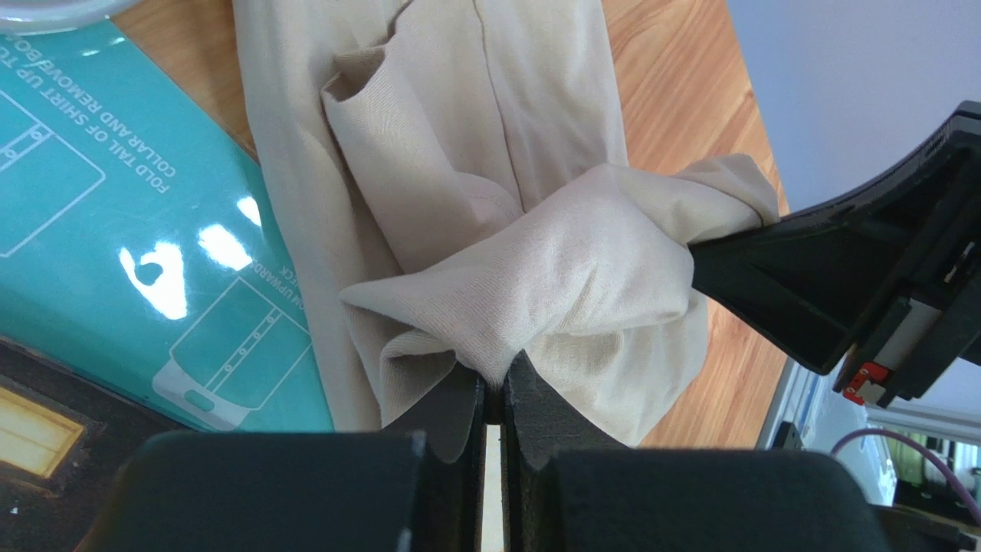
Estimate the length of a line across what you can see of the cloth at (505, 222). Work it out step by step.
Real span: about 20.0 cm
Endpoints: (278, 222), (771, 222)
Span in the image = 771 - 278 = 493 px
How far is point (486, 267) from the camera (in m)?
0.125
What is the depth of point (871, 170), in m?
0.467
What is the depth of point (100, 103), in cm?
14.3
